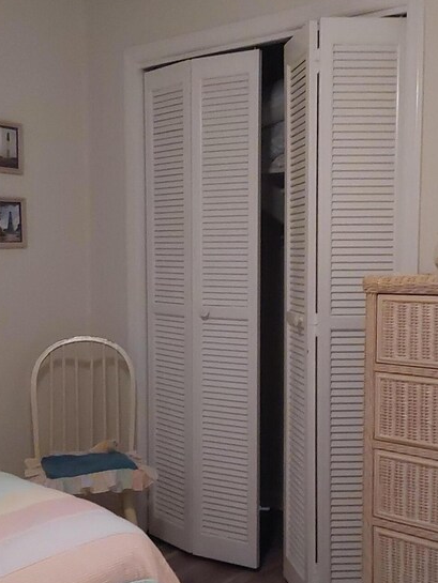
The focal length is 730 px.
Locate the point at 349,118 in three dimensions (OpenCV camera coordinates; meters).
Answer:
(0.44, -0.58, 2.45)

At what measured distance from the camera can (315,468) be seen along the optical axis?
2520 mm

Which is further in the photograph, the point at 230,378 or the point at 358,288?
the point at 230,378

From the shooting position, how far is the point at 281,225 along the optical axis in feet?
11.7

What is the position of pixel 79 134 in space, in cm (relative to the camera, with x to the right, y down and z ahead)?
(-64, -72, 336)

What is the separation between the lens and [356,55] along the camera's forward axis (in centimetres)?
244

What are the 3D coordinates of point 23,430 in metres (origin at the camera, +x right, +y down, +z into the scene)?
(-0.85, 0.60, 3.15)

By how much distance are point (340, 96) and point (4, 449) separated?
77.5 inches

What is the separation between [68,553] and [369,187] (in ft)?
5.24

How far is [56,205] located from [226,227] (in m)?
0.84

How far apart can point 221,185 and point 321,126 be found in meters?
0.59

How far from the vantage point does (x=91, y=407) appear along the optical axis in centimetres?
324

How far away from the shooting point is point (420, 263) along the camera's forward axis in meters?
2.43

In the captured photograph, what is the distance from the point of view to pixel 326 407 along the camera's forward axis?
250 centimetres

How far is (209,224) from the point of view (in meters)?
2.96

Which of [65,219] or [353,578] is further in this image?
[65,219]

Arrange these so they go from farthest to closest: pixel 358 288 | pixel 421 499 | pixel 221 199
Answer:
pixel 221 199 > pixel 358 288 > pixel 421 499

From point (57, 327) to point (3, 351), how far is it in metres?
0.30

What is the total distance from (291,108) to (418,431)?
4.27ft

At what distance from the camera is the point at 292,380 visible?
274 centimetres

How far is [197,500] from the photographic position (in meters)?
3.04

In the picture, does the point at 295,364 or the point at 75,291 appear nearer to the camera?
the point at 295,364

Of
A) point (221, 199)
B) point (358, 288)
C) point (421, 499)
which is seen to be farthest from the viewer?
point (221, 199)
